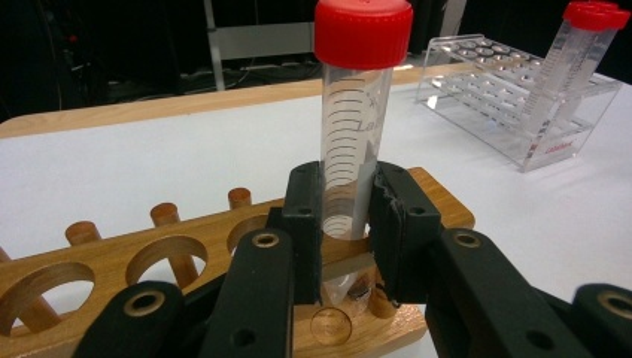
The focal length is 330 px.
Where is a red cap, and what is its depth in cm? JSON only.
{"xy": [362, 26], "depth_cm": 6.0}
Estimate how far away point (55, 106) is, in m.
1.144
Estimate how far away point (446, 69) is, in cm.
35.0
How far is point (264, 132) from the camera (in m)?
0.327
